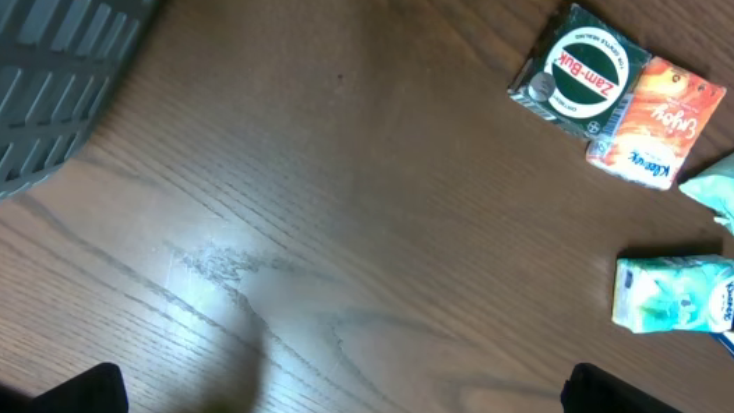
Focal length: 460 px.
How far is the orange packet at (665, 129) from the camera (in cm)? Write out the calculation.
Actual size ≈ 5.3 cm
Opposite edges: (620, 103), (691, 145)
Apparent size = √((691 - 620)² + (145 - 103)²) = 82 px
Depth = focal length · actual size / apparent size = 460 · 5.3 / 82 = 29.7 cm
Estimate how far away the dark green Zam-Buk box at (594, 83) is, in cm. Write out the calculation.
Actual size ≈ 7.0 cm
Opposite edges: (536, 46), (627, 104)
Apparent size = √((627 - 536)² + (104 - 46)²) = 108 px
Depth = focal length · actual size / apparent size = 460 · 7.0 / 108 = 29.8 cm
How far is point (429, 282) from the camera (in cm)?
34.1
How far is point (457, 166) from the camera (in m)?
0.322
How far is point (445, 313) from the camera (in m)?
0.347
